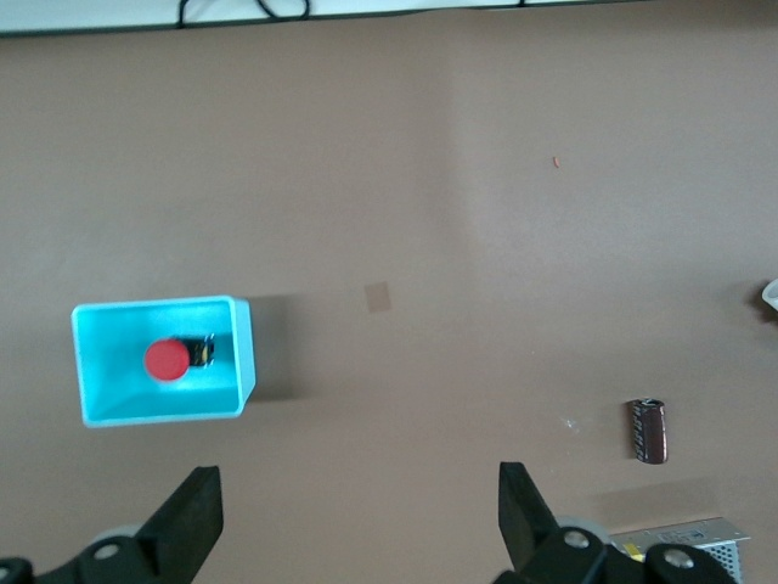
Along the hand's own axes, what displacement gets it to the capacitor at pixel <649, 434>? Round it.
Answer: The fingertips will meet the capacitor at pixel <649, 434> after a gripper-frame move of 27 centimeters right, 11 centimeters down and 31 centimeters forward.
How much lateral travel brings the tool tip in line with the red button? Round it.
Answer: Relative to the jaws, the side-to-side position of the red button is 19 centimeters left.
